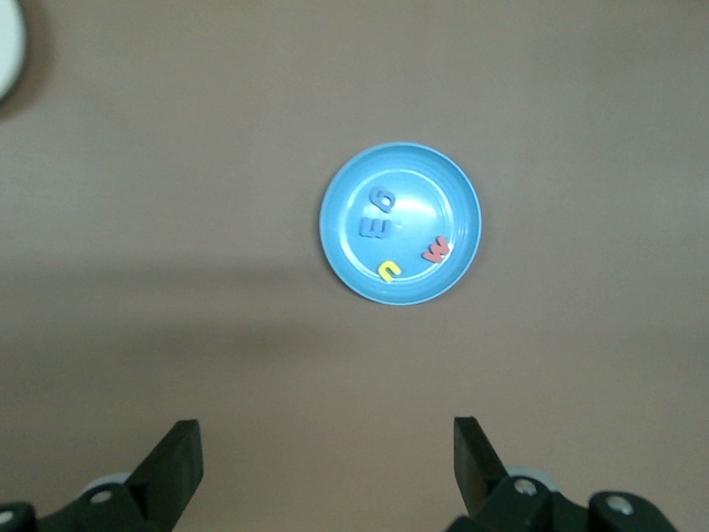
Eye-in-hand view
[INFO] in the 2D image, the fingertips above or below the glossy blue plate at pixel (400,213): below
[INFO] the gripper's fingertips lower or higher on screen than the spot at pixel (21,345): lower
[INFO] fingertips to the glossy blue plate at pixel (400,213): 15.8 inches
